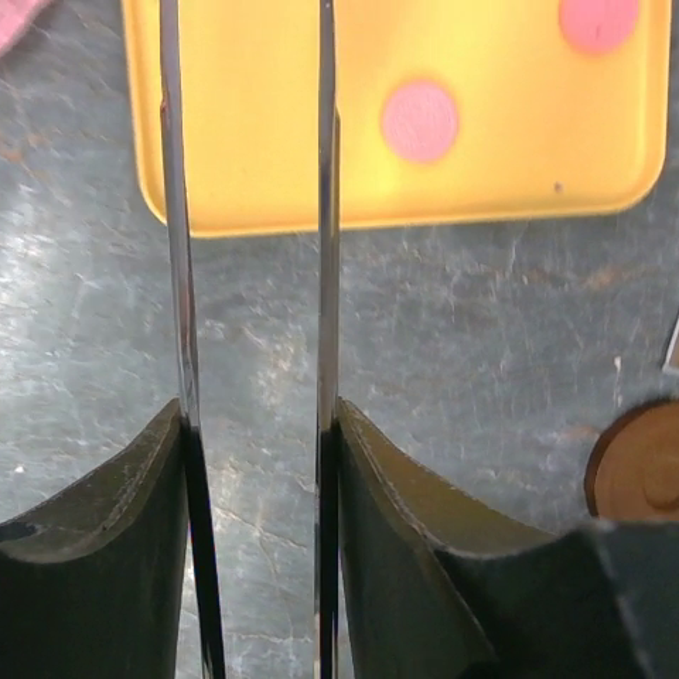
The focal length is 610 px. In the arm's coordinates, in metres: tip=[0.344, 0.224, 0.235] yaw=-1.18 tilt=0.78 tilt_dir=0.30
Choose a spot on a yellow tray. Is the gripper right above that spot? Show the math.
Yellow tray: at (558, 147)
Going straight down, the gripper lands at: (234, 330)
Offset right in the picture ≈ 0.194 m
Offset up in the picture ≈ 0.107 m
Picture right, in the arm's axes = (cos(yaw), sin(yaw)) = (cos(-1.18), sin(-1.18)) = (0.381, -0.925)
Picture up, in the arm's axes = (-sin(yaw), cos(yaw)) = (0.925, 0.381)
Move = offset right · picture right + offset up · picture up = 0.194 · (0.381, -0.925) + 0.107 · (0.925, 0.381) = (0.173, -0.139) m
Goal = tip + move = (0.344, 0.224) + (0.173, -0.139) = (0.517, 0.085) m
Distance to move = √(0.173² + (-0.139)²) = 0.222 m
Lined up (within 0.02 m)? 0.222 ≥ 0.02, so no
